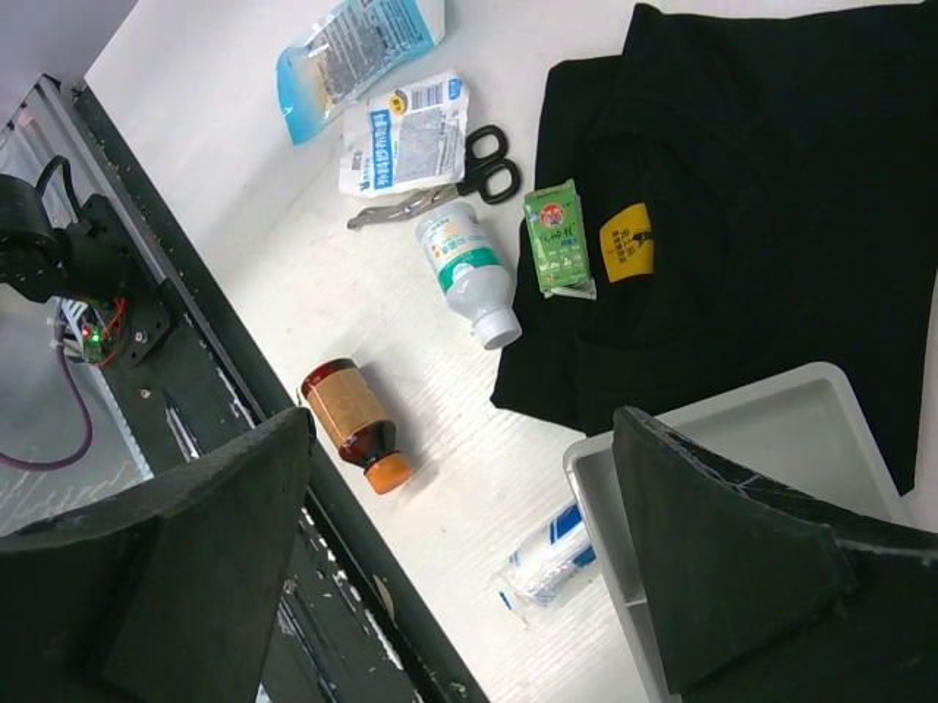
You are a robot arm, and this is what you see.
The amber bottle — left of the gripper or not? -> yes
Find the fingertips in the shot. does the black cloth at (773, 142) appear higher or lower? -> higher
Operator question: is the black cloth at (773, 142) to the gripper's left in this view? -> no
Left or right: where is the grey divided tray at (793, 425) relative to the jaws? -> right
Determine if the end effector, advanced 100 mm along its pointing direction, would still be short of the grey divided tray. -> no
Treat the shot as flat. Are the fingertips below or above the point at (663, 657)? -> above
